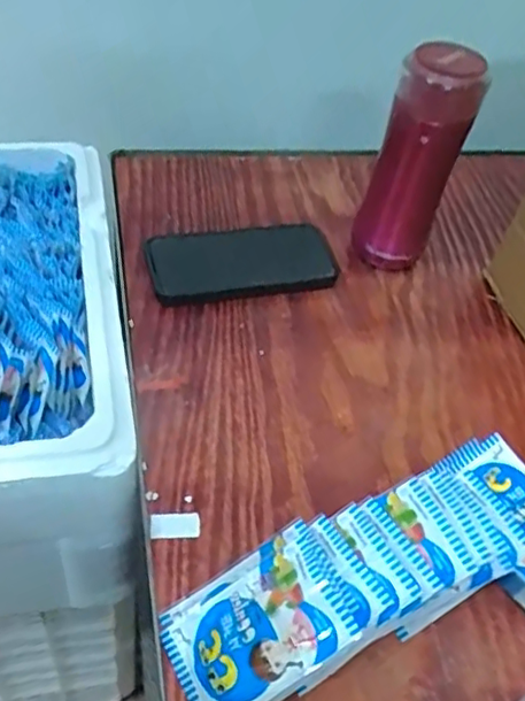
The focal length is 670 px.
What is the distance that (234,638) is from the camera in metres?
0.364

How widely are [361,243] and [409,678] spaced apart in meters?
0.379

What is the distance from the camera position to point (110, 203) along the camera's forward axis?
642 millimetres

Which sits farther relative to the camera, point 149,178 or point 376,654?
point 149,178

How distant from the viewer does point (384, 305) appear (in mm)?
601

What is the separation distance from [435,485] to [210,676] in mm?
182

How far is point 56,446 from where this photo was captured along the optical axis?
0.433m

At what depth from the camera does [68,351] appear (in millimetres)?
543

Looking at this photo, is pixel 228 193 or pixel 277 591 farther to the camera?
pixel 228 193

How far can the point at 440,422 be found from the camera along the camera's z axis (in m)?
0.525

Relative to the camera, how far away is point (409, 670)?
15.42 inches

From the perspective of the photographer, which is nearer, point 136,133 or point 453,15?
point 136,133

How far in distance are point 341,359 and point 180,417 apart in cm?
14.4

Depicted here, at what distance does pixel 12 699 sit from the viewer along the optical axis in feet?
2.631

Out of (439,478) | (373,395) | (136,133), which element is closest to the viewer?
(439,478)

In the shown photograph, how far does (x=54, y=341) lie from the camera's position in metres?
0.545

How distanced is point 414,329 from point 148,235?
0.849 feet

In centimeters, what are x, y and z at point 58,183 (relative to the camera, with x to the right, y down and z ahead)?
(-20.6, -16.8, 66.9)

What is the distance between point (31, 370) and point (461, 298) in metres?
0.390

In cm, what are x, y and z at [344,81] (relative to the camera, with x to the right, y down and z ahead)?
(11.2, -37.2, 94.3)

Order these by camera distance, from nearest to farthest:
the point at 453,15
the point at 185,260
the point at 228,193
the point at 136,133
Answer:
1. the point at 185,260
2. the point at 228,193
3. the point at 136,133
4. the point at 453,15

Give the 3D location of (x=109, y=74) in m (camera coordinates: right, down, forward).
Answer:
(-0.155, -0.280, 0.681)

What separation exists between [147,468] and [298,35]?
2.064 ft
